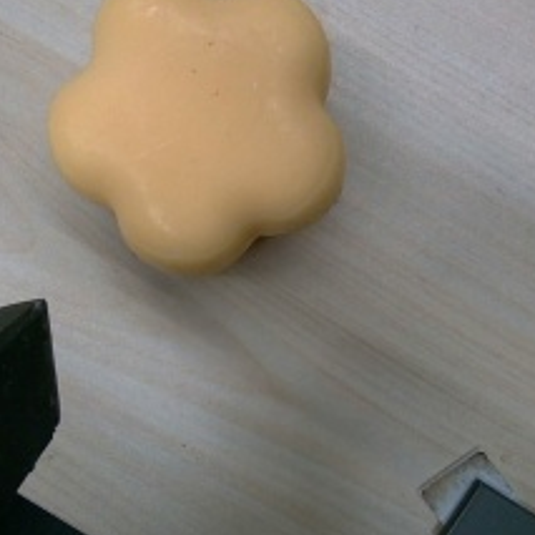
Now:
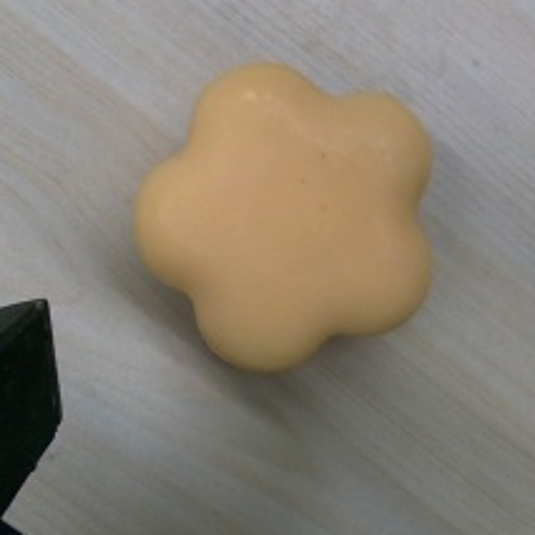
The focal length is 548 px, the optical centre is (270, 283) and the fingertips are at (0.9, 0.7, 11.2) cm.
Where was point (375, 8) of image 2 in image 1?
out of view
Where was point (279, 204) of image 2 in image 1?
[173, 97]
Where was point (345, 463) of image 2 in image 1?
[308, 382]
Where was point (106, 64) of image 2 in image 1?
[34, 21]
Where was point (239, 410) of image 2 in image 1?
[196, 337]
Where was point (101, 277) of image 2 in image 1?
[50, 221]
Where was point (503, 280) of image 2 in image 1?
[445, 176]
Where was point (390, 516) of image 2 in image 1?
[363, 434]
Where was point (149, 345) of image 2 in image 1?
[101, 282]
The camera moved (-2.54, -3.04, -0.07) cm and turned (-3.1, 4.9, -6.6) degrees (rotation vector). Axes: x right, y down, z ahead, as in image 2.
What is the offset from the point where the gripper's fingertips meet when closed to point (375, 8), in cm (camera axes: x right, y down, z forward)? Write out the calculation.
In image 1: out of view, so can't triangulate
Estimated depth ≈ 13.9 cm
Right of the camera = (x − centre x) × depth / focal length = (375 − 270) × 13.9 / 548 = 2.7 cm
Down from the camera = (y − centre y) × depth / focal length = (8 − 283) × 13.9 / 548 = -7.0 cm
Offset = (right, down, depth) − fingertips = (2.7, -7.0, 13.9) − (0.9, 0.7, 11.2) = (1.8, -7.7, 2.7) cm
Between the fingers? no
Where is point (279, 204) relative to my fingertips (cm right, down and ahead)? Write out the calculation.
In image 1: (173, 97)
Lens distortion: small
With the camera's turn undone = (173, 97) rotated by (3.1, -4.9, 6.6) degrees = (146, 47)
Shift in y = 47 − 204 = -157 px
Pixels from centre = 47 − 283 = -236 px
Depth = (focal length × move down − pixels from centre × move ahead) / shift = (548 × (-3.04) − (-236) × (-0.07)) / (-157) = (-1665.92 − 16.52) / (-157) = -1682.44 / (-157) = 10.7 cm
Right of the camera = (x − centre x) × depth / focal length = (279 − 270) × 10.7 / 548 = 0.2 cm
Down from the camera = (y − centre y) × depth / focal length = (204 − 283) × 10.7 / 548 = -1.5 cm
Offset = (right, down, depth) − fingertips = (0.2, -1.5, 10.7) − (0.9, 0.7, 11.2) = (-0.7, -2.2, -0.5) cm
Between the fingers? no
